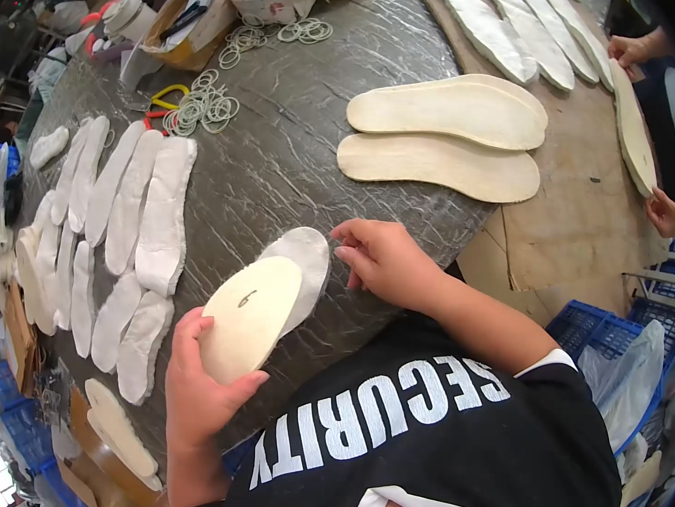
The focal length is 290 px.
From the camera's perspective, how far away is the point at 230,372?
25.6cm

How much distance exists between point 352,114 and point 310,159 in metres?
0.09

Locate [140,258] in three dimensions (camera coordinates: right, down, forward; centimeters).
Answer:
(-32.5, 0.3, 39.3)

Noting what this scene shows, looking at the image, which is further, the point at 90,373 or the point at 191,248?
the point at 90,373

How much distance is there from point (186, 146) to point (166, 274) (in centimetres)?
21.1

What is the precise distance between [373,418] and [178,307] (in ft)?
1.16

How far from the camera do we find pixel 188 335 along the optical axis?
9.30 inches

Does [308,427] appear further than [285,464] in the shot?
Yes

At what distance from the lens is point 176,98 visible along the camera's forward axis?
0.42m

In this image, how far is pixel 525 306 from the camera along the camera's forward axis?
1.00 metres

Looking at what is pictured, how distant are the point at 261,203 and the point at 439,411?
0.33 meters

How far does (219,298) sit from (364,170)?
0.23 meters

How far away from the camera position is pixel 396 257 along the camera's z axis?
263 mm

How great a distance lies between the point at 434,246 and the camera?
347 mm

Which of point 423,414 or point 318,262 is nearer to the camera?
point 423,414

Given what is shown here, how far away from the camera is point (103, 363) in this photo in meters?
0.42

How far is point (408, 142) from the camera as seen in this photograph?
341mm

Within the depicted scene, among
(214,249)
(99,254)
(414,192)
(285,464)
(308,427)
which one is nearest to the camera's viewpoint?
(285,464)

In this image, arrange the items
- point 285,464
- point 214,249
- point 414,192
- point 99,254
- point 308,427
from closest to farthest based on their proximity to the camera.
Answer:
point 285,464 → point 308,427 → point 414,192 → point 214,249 → point 99,254

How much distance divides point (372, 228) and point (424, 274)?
0.07 meters

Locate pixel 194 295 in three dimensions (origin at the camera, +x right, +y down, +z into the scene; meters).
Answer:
(-0.224, 0.066, 0.407)

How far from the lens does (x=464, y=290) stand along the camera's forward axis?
0.852 ft

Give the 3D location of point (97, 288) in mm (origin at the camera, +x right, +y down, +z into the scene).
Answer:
(-501, 67, 440)
